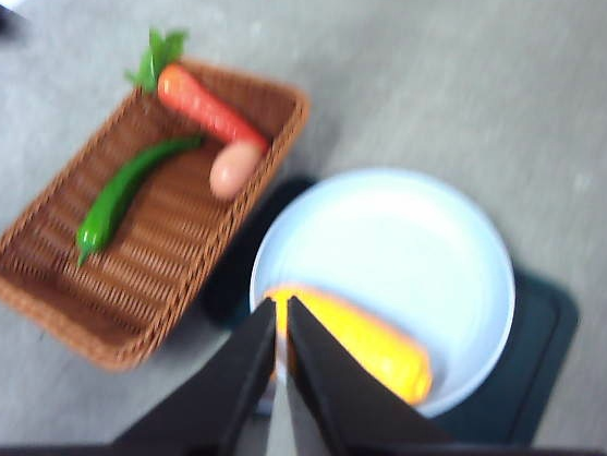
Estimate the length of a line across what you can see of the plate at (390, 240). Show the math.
Physical size ≈ 20.0 cm
Edge pixels: (286, 207), (505, 343)
Apparent size = sqrt((505 - 286)^2 + (343 - 207)^2) = 258 px
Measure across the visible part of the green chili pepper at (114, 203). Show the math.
Physical size ≈ 14.8 cm
Edge pixels: (76, 245), (176, 138)
Apparent size = sqrt((176 - 76)^2 + (245 - 138)^2) = 146 px
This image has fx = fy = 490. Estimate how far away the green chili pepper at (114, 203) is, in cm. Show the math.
Depth = focal length * physical size / apparent size = 490 * 14.8 / 146 = 49.7 cm
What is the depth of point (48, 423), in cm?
40.4
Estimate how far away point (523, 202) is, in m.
0.436
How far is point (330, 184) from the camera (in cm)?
44.4
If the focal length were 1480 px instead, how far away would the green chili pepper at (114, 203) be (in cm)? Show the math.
Depth = focal length * physical size / apparent size = 1480 * 14.8 / 146 = 150.0 cm
